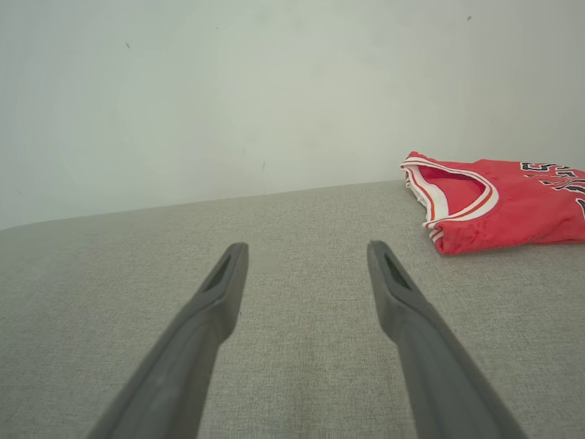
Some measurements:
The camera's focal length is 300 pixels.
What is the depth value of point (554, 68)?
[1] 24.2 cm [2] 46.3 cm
2
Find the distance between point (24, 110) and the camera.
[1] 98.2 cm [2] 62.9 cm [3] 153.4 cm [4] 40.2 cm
2
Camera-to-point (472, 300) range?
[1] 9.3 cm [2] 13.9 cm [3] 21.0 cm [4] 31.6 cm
3
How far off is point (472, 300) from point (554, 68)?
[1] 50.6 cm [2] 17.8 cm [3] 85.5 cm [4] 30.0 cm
1
